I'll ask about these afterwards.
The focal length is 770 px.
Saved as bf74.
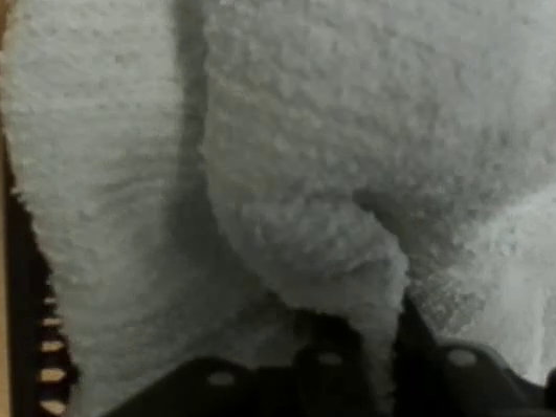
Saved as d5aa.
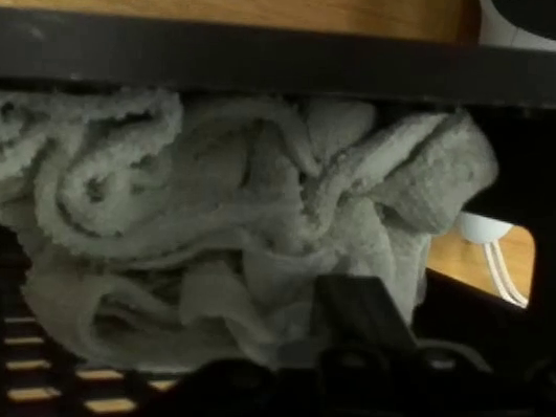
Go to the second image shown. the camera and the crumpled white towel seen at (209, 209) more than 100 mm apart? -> yes
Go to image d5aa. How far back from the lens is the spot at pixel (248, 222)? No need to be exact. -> 173 mm
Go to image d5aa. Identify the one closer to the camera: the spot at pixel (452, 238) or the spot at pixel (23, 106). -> the spot at pixel (23, 106)
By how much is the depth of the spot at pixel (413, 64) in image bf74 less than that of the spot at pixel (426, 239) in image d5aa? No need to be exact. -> 40 mm
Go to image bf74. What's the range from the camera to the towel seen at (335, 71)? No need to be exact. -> 151 mm
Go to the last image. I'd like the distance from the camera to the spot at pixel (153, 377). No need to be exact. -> 167 mm
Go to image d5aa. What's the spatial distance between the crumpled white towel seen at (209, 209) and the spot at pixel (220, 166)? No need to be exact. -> 12 mm
